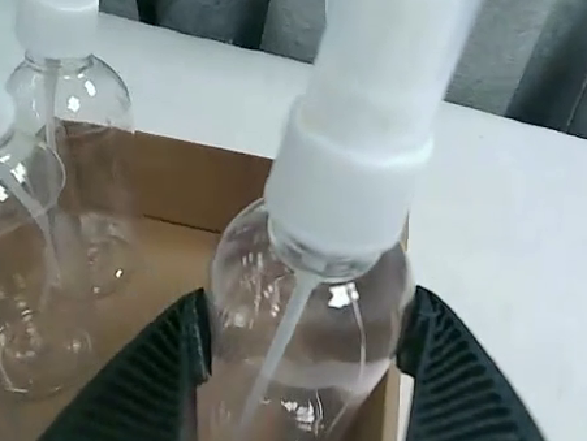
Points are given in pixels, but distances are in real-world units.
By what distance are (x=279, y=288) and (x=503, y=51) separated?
0.322 metres

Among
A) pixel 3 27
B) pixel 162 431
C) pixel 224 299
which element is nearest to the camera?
pixel 162 431

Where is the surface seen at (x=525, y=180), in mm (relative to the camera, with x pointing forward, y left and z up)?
(341, -137, 24)

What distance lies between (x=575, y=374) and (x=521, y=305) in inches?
1.50

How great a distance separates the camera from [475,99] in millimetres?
410

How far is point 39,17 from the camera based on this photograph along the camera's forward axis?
189mm

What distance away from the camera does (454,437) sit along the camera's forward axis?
3.35 inches

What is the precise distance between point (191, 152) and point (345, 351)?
16.1cm

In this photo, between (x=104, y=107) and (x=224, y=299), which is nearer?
(x=224, y=299)

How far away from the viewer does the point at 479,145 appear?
36.3 cm

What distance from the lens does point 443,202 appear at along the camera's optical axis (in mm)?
319

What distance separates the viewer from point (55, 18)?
7.47 inches

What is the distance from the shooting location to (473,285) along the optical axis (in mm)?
277

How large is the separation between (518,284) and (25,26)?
9.19 inches

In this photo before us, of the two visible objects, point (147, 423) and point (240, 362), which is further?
point (240, 362)

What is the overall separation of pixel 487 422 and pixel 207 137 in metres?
0.285

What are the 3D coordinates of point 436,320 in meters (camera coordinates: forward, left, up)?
(0.119, -0.029, -0.021)

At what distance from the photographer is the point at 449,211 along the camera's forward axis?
31.4 centimetres

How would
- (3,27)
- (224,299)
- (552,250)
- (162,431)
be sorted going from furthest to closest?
(3,27) → (552,250) → (224,299) → (162,431)

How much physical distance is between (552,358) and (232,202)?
0.159m

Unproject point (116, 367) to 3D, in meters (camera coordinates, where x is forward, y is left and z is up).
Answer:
(0.101, 0.030, -0.025)

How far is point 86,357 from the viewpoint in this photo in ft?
0.771
